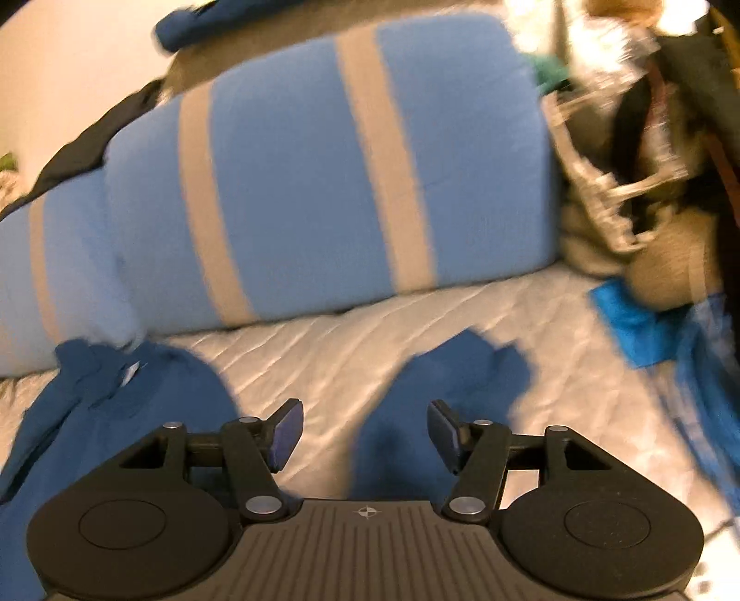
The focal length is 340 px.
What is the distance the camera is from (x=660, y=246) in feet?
0.750

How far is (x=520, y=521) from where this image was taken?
0.164 feet

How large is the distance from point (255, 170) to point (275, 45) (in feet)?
0.808

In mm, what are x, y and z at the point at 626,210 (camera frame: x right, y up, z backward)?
(262, 114, -266)

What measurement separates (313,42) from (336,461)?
44.1 cm

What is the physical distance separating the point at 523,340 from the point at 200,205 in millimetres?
374

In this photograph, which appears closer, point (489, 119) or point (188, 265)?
point (489, 119)

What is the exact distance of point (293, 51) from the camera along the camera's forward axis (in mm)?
309

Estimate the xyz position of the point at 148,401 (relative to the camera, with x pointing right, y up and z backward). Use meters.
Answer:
(-0.254, -0.090, -0.336)

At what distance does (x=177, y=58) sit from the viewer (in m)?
0.371

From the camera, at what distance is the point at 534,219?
33.6 cm

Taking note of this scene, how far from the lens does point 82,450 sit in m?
0.284

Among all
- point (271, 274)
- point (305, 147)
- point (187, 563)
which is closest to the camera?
point (187, 563)

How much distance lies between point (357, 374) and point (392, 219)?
16.1 centimetres

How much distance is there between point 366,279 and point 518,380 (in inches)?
7.74

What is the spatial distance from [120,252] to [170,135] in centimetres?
17.9

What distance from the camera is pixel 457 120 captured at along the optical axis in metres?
0.302

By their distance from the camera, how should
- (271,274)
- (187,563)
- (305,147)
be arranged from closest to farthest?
(187,563) < (305,147) < (271,274)

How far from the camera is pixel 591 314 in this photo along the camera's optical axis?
29.0cm

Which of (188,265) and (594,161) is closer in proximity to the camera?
(594,161)

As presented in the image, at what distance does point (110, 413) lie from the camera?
0.331m

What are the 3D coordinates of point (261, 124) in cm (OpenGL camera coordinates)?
(-11.6, 21.6, -32.1)

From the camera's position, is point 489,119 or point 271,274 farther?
point 271,274
